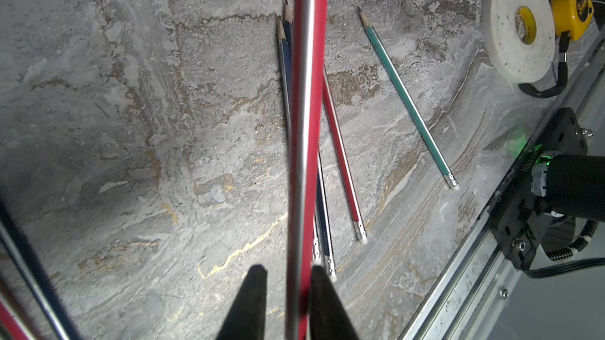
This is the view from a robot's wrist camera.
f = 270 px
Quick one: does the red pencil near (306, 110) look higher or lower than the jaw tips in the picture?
higher

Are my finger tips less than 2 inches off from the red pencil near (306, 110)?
nope

